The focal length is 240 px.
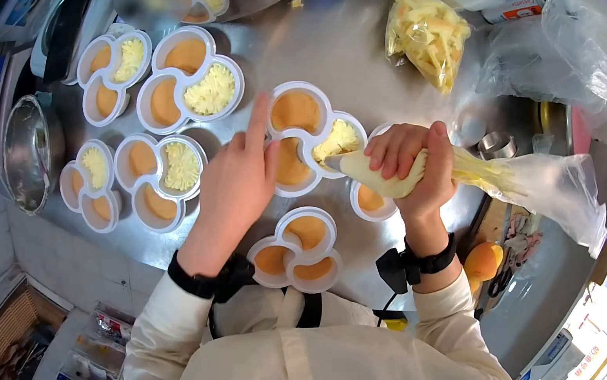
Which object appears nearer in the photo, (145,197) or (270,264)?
(145,197)

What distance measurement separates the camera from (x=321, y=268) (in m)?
0.376

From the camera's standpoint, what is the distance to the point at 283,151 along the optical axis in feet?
1.034

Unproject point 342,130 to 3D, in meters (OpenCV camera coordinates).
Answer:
(0.051, -0.078, 0.310)

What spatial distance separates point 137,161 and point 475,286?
2.445ft

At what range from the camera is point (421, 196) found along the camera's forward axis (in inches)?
7.35

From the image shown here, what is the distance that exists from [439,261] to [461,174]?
120 millimetres

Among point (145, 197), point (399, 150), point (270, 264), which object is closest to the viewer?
point (399, 150)

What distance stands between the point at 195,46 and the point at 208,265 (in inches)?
10.95

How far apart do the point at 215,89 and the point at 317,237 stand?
0.255 meters

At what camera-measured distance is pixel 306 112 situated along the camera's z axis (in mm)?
310

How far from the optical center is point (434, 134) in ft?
0.548

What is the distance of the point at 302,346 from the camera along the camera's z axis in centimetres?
19.8

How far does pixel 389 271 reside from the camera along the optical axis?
0.243 metres

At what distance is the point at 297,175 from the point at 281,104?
0.099 metres

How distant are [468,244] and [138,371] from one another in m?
0.615

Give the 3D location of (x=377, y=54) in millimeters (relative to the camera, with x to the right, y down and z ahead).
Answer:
(120, -228, 345)

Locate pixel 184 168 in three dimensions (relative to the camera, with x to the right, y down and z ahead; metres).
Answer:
(-0.159, -0.031, 0.294)

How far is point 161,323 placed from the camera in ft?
0.677

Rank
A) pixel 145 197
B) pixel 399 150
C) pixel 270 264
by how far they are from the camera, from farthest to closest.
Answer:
1. pixel 270 264
2. pixel 145 197
3. pixel 399 150

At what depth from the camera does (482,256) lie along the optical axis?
1.256 ft

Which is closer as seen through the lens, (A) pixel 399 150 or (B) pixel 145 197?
(A) pixel 399 150
